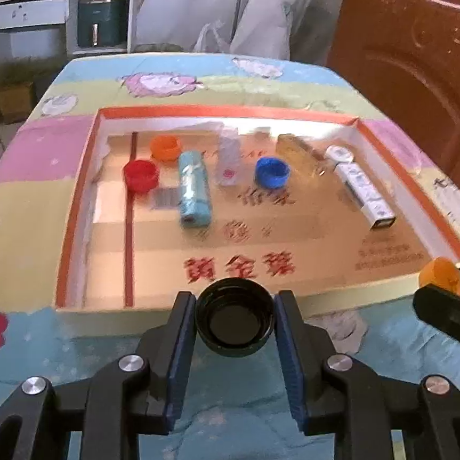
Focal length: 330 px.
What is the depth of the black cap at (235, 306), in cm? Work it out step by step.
Real size ~ 3.1 cm
Edge pixels: (235, 277), (235, 357)
Size in the image = 357 - 277 = 80 px
Distance from the camera = focal length * real size / size in the image = 330 * 3.1 / 80 = 12.8 cm
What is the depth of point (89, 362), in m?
0.157
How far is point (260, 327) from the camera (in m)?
0.119
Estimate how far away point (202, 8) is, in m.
1.720
